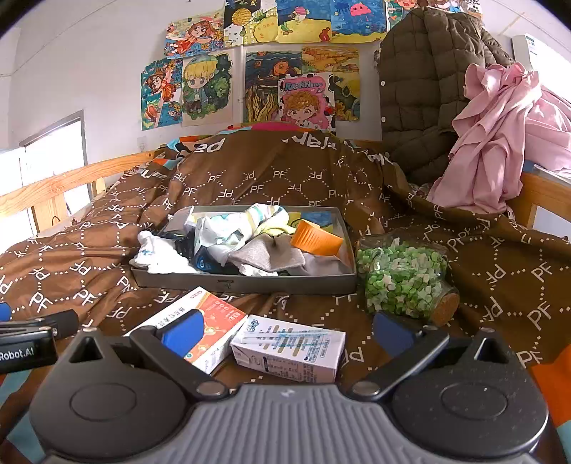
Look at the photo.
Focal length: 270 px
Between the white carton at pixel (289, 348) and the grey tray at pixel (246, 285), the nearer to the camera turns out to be the white carton.
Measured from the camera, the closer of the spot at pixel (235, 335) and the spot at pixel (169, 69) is the spot at pixel (235, 335).
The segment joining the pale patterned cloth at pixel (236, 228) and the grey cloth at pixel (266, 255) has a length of 0.069m.
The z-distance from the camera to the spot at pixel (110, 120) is 1.138m.
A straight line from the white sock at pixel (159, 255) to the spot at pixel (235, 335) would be 0.194m long.
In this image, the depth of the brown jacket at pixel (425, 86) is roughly 0.635m.
